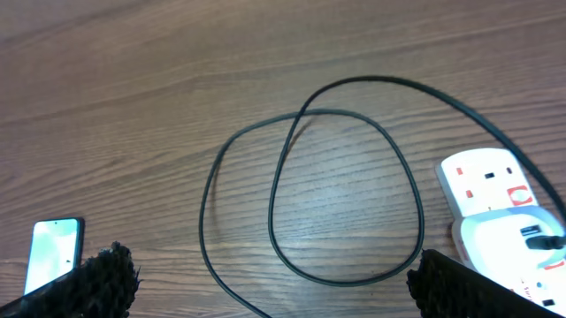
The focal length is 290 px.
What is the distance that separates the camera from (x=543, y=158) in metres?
0.276

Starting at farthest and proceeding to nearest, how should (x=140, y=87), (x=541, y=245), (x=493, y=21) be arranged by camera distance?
1. (x=140, y=87)
2. (x=493, y=21)
3. (x=541, y=245)

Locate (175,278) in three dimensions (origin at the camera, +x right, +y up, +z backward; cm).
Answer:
(-12.2, -14.1, -33.1)

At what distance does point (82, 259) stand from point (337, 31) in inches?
17.13

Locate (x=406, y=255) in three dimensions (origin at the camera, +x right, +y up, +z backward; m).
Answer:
(0.125, -0.098, -0.283)

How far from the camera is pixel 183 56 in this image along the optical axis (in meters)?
0.404

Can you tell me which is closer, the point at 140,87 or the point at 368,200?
the point at 368,200

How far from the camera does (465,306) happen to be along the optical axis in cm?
7.3

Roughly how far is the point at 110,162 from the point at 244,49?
0.239 m

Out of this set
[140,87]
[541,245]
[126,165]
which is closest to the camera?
[541,245]

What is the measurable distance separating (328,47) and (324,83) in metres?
0.049

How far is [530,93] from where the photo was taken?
29.2cm

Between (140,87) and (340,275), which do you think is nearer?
(340,275)

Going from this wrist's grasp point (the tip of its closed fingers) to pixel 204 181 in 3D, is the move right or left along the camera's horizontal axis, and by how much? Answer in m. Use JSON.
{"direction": "left", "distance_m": 0.092}

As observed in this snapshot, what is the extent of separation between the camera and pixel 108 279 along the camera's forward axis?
0.079 meters

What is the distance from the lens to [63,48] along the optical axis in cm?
46.4

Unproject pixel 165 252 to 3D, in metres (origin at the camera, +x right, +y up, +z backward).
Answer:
(-0.137, -0.114, -0.342)

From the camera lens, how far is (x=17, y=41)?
49.4 centimetres

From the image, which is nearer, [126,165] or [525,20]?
[525,20]

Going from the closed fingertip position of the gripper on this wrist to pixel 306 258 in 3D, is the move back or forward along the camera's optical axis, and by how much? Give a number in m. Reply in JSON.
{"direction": "forward", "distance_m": 0.209}

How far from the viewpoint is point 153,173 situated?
371mm

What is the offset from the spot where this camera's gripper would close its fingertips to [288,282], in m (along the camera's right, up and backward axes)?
(0.009, -0.097, -0.207)

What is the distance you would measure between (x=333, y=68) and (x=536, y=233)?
24.8cm

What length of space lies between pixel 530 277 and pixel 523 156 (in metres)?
0.115

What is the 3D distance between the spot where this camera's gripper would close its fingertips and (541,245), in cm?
21.8

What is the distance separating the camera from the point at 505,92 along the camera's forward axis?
0.297 meters

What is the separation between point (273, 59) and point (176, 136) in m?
0.162
